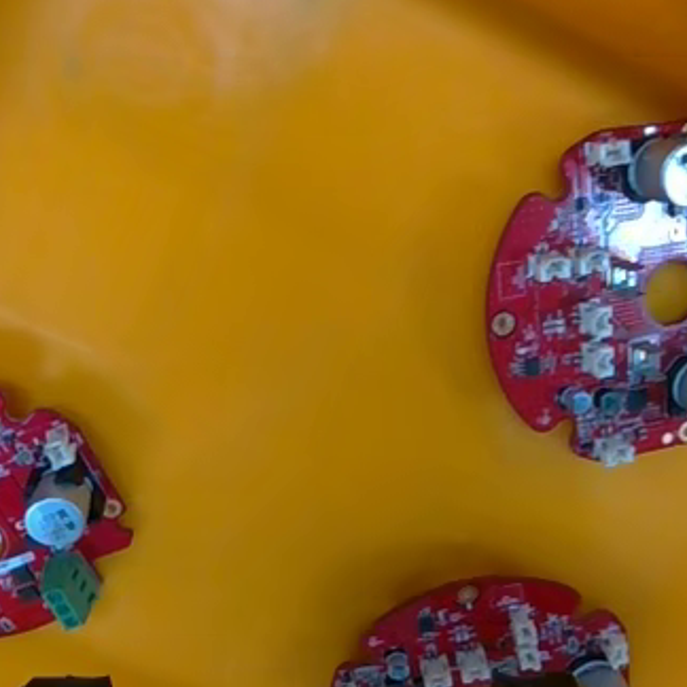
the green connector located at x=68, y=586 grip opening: 0.02m
